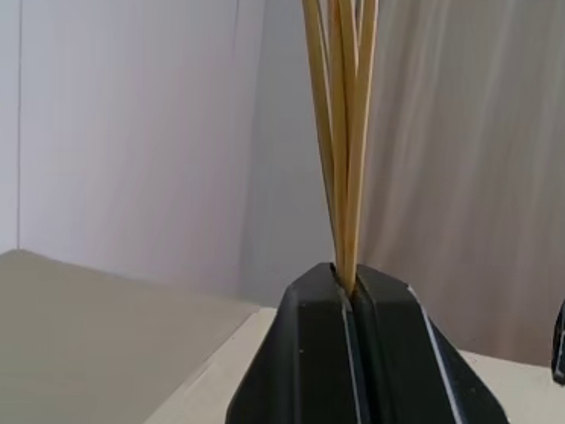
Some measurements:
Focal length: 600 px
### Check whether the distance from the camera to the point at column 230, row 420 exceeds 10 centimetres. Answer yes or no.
no

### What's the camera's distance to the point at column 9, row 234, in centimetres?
Close to 89.5 centimetres.

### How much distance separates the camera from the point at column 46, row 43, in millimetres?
That's 907 millimetres.

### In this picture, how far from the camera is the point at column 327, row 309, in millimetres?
I'd estimate 77 millimetres.

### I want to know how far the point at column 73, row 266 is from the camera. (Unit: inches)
I'd say 34.7 inches.

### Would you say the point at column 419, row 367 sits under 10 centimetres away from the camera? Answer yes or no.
yes

